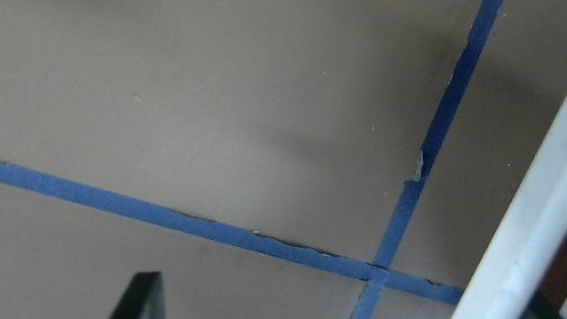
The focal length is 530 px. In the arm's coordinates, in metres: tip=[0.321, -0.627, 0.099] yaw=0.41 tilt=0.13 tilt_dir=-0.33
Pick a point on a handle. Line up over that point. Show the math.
Handle: at (565, 189)
Spot straight below the gripper: (287, 170)
Error right in the image: about 0.045 m
Error up in the image: about 0.044 m (measured parallel to the ground, though from here the point appears below the landing spot)
Image right, in the arm's axes = (cos(yaw), sin(yaw)) = (cos(0.41), sin(0.41)) = (0.917, 0.399)
Image up, in the arm's axes = (-sin(yaw), cos(yaw)) = (-0.399, 0.917)
Move = error right * image right + error up * image up = 0.045 * (0.917, 0.399) + 0.044 * (-0.399, 0.917) = (0.024, 0.058) m
Goal = tip + move = (0.321, -0.627) + (0.024, 0.058) = (0.345, -0.569) m
Length of the move = sqrt(0.024^2 + 0.058^2) = 0.063 m
Lined up before moving (within 0.02 m)? 0.063 >= 0.02, so no
